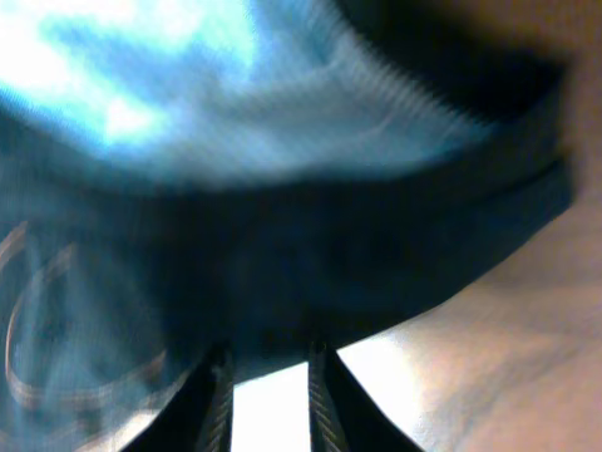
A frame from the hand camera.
* **lens-to-point at (119, 170) distance:** 12.1 cm
* **the point at (556, 161) camera range:** 11.0 cm
* **the point at (321, 151) distance from viewpoint:** 11.4 cm
* **the point at (289, 279) z distance from camera:** 11.9 cm
